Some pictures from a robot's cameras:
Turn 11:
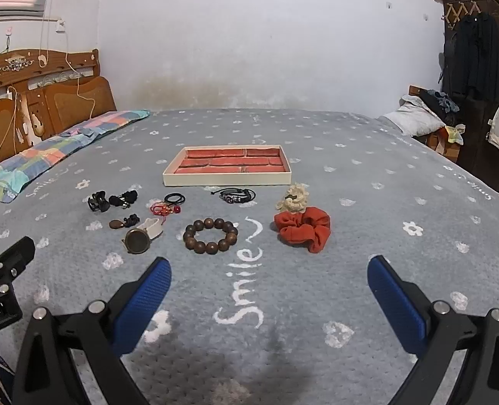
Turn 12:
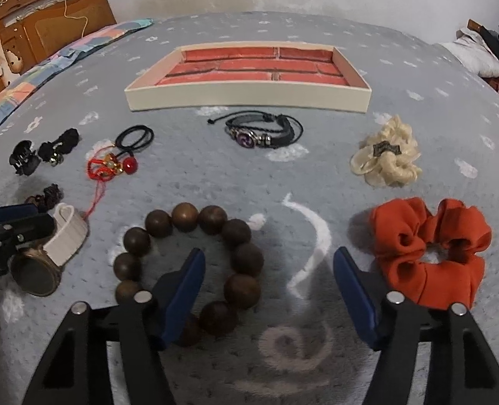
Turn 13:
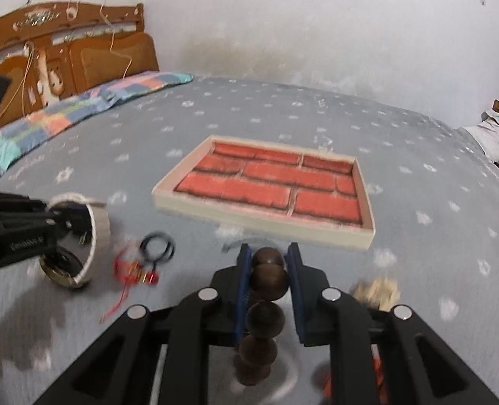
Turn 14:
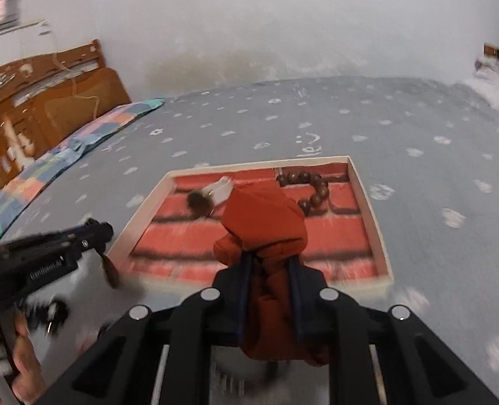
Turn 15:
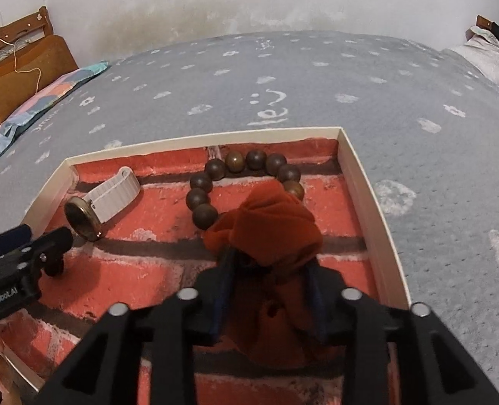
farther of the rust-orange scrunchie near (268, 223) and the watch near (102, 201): the watch
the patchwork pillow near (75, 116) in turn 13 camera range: 682 mm
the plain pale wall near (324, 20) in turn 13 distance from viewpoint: 1049 mm
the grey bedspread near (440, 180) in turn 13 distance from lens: 477 mm
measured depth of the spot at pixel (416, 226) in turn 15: 149 mm
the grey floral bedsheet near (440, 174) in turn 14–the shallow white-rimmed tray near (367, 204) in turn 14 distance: 206 mm
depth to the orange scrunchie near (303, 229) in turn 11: 368 mm
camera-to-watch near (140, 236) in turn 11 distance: 364 mm
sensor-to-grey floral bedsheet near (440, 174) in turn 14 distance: 313 mm
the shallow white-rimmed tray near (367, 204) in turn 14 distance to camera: 258 mm
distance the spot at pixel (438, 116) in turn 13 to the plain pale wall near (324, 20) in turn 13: 981 mm
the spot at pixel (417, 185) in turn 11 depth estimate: 574 mm
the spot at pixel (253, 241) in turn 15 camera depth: 94 mm
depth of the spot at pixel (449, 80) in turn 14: 935 mm
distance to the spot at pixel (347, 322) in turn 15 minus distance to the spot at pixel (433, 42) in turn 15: -730 mm
